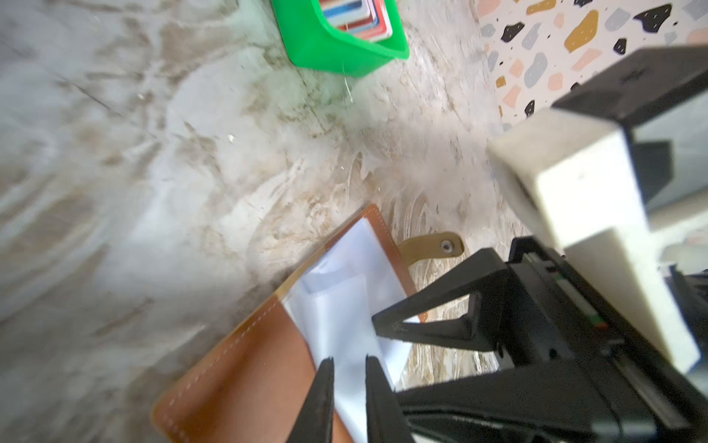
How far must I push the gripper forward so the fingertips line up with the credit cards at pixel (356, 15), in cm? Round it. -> 14 centimetres
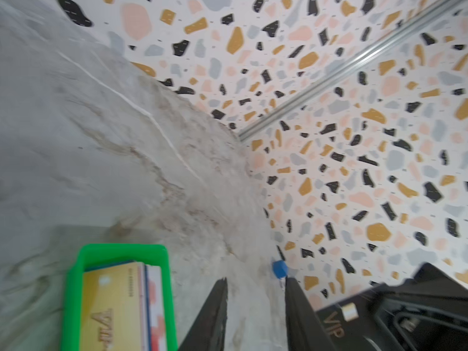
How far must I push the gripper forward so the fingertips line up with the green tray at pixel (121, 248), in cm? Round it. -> 10 centimetres
